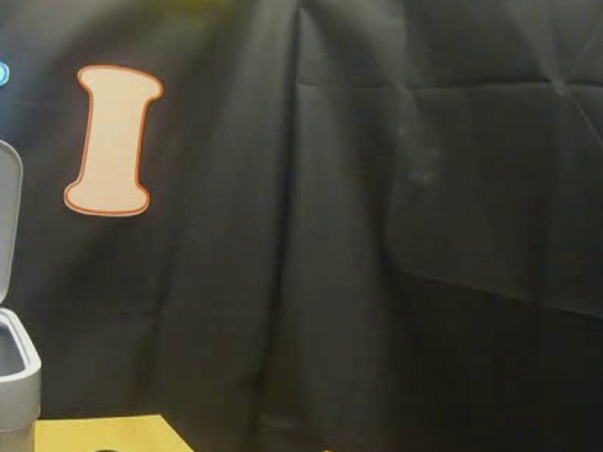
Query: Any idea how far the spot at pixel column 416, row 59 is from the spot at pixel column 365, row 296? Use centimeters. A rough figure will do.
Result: Straight line: 54 centimeters.
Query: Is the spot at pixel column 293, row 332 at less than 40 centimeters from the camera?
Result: no
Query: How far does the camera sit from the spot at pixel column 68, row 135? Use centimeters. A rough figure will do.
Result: Somewhere near 69 centimeters.
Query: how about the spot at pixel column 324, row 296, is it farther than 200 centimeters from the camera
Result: no
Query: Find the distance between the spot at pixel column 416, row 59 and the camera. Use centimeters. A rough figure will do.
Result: That's 87 centimeters.
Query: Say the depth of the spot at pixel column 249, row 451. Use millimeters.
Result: 934 millimeters, roughly.
